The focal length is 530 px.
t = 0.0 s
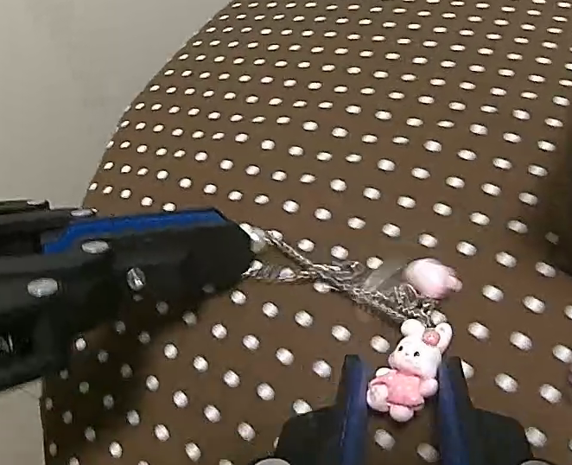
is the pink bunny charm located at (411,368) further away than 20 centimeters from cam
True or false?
false
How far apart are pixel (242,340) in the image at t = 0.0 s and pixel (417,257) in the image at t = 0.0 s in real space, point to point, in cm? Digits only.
5.6
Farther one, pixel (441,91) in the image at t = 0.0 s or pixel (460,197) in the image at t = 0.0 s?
pixel (441,91) in the image at t = 0.0 s
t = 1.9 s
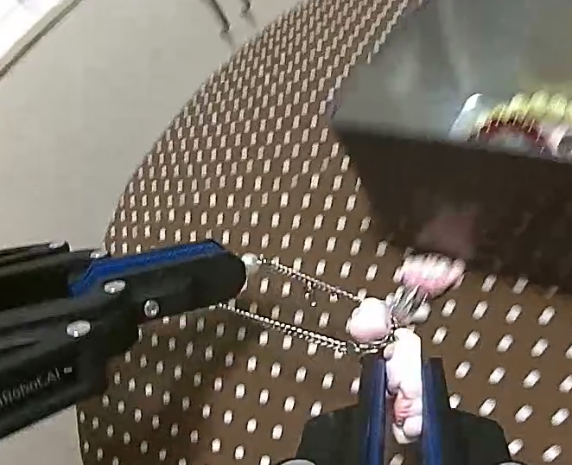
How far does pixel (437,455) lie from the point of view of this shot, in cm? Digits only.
8.0
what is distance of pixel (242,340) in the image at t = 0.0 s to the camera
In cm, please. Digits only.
15.3
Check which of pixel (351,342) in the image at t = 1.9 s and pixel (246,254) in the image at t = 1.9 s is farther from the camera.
pixel (246,254) in the image at t = 1.9 s
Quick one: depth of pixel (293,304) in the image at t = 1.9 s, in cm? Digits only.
21.9
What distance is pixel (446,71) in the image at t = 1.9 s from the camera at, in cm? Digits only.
21.5
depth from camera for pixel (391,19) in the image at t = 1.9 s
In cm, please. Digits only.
33.4
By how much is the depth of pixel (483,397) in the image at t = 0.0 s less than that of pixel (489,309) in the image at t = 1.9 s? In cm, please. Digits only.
5.4
